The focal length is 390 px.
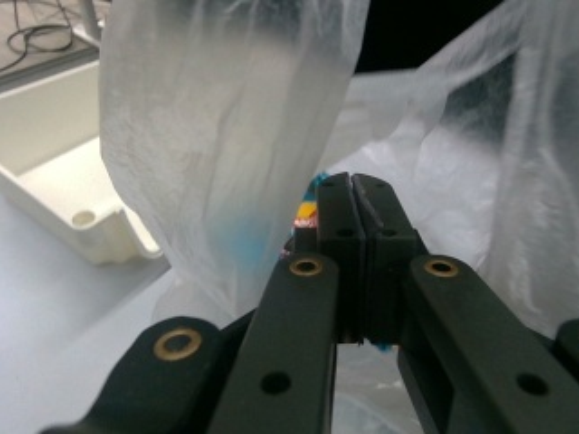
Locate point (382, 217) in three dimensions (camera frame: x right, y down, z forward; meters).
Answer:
(0.022, 0.000, 0.092)

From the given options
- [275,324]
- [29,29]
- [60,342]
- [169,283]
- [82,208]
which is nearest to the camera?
[275,324]

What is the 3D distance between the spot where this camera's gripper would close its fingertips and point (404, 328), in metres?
0.036

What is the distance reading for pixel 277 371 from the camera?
0.054 m

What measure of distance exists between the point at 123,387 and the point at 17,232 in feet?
1.318

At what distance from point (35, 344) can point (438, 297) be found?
0.344m

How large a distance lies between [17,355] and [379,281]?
329mm

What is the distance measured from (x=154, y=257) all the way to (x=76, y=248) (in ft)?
0.223

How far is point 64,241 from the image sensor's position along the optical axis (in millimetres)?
376

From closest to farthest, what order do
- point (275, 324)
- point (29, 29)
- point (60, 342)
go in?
point (275, 324) < point (60, 342) < point (29, 29)

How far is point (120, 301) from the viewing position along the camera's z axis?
34.8cm

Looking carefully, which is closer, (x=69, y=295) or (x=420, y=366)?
(x=420, y=366)

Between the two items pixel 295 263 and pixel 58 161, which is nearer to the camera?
pixel 295 263

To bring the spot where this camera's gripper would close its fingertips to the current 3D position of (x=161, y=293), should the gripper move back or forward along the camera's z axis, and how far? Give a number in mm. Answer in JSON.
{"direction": "forward", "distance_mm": 247}

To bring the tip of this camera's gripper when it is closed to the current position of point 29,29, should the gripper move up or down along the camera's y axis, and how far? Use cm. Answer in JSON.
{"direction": "up", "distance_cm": 85.9}

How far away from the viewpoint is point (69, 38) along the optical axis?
1890mm

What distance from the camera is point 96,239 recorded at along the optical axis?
0.317 meters

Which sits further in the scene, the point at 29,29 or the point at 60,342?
the point at 29,29

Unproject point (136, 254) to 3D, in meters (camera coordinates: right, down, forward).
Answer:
(-0.138, 0.034, 0.370)

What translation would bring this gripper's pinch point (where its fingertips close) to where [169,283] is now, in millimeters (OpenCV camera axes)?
(-127, 58, 255)

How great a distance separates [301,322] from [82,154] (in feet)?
1.544

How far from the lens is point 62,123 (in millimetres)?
446

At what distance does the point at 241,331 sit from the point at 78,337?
1.007 feet

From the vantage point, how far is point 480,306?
6.4 centimetres

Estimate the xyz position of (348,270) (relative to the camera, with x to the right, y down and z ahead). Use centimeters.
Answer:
(1.3, 1.2, 8.7)

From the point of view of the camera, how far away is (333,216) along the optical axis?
0.096 meters

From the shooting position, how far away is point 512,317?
6.0 cm
